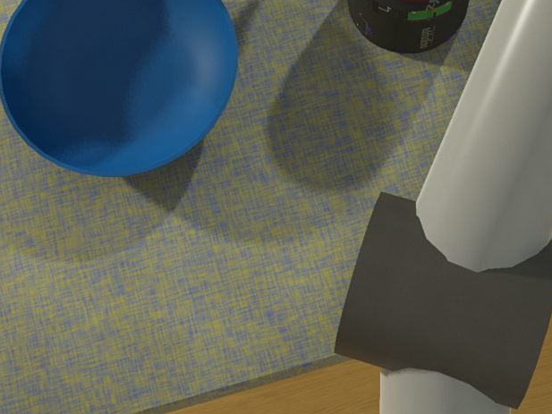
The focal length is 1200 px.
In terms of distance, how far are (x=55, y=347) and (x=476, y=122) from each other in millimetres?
366

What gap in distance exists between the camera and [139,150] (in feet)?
2.717

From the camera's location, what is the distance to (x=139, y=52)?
2.804ft

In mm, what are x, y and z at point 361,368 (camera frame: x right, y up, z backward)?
(106, -200, -1491)

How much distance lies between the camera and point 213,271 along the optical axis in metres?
0.812

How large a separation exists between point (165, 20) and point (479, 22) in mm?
222

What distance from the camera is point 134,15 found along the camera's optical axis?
860 millimetres

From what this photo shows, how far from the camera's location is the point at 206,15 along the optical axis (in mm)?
839

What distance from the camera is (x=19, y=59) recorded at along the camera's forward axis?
0.836 m

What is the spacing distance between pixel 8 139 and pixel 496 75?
0.412 meters

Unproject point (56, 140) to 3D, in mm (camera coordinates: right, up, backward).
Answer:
(-151, 46, -826)

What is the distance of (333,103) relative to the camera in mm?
840

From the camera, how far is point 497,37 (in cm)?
56.0

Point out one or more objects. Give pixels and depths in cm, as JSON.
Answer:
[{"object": "bowl", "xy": [117, 63], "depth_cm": 85.3}]

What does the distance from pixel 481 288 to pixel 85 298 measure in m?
0.333
